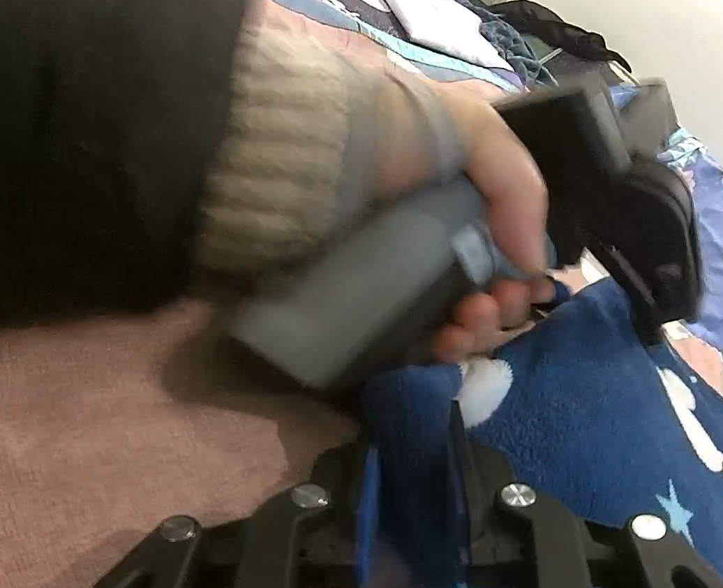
Which object lies further away from the lens, the surface at [379, 323] or the surface at [590, 34]?
The surface at [590, 34].
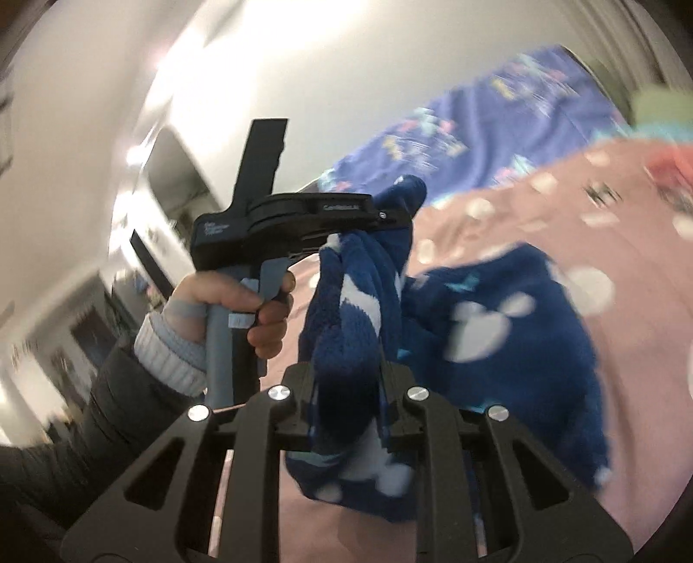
Which object lies further away from the lens, the surface at [168, 283] or the surface at [355, 97]?
The surface at [168, 283].
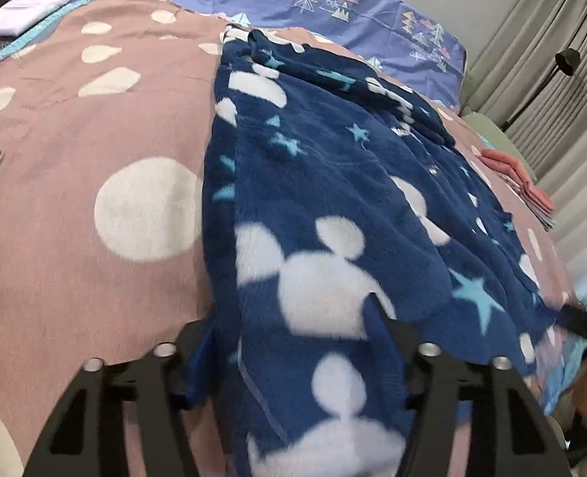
Which object lies further away from the lens, the surface at [128, 75] or the surface at [191, 46]?
The surface at [191, 46].
